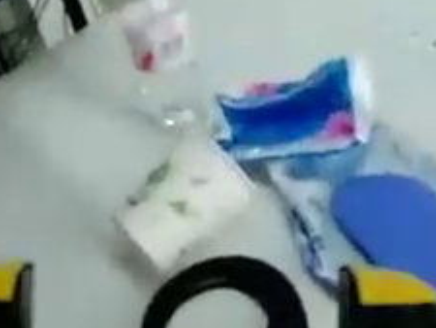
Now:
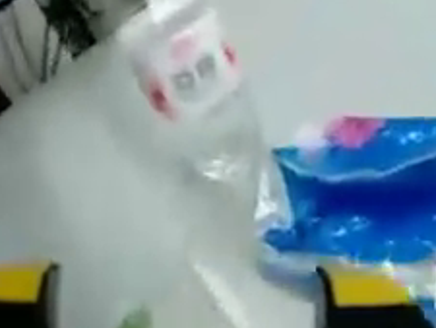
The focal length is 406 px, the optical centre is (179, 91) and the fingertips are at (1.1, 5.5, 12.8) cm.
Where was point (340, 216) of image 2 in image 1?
[260, 126]
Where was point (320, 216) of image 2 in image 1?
[248, 129]
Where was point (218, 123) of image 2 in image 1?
[181, 79]
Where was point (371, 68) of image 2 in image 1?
[269, 60]
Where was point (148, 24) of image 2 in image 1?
[148, 10]
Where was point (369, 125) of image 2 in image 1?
[271, 86]
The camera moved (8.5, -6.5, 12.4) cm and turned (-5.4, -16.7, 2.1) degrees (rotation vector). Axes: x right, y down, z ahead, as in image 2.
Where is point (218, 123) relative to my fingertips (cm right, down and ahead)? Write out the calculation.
In image 1: (181, 79)
Lens distortion: small
Corrected for the turn = (181, 79) rotated by (5.4, 16.7, -2.1) degrees = (302, 36)
Shift in y = 36 − 123 = -87 px
Pixels from centre = 36 − 91 = -55 px
Depth = (focal length × move down − pixels from centre × move ahead) / shift = (406 × (-6.5) − (-55) × 12.4) / (-87) = (-2639 − (-682)) / (-87) = -1957 / (-87) = 22.5 cm
Right of the camera = (x − centre x) × depth / focal length = (218 − 179) × 22.5 / 406 = 2.2 cm
Down from the camera = (y − centre y) × depth / focal length = (123 − 91) × 22.5 / 406 = 1.8 cm
From the fingertips = (right, down, depth) − fingertips = (2.2, 1.8, 22.5) − (1.1, 5.5, 12.8) = (1.1, -3.7, 9.7) cm
If I closed now, would that point be between the fingertips? no
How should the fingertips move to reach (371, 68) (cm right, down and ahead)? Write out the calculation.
In image 1: (269, 60)
Lens distortion: large, but it has little effect on this depth
Corrected for the turn = (269, 60) rotated by (5.4, 16.7, -2.1) degrees = (406, 9)
Shift in y = 9 − 68 = -59 px
Pixels from centre = 9 − 91 = -82 px
Depth = (focal length × move down − pixels from centre × move ahead) / shift = (406 × (-6.5) − (-82) × 12.4) / (-59) = (-2639 − (-1016.8)) / (-59) = -1622.2 / (-59) = 27.5 cm
Right of the camera ≈ 14.1 cm
Down from the camera ≈ -1.6 cm
From the fingertips = (right, down, depth) − fingertips = (14.1, -1.6, 27.5) − (1.1, 5.5, 12.8) = (13.0, -7.1, 14.7) cm
If I closed now, would that point be between the fingertips? no
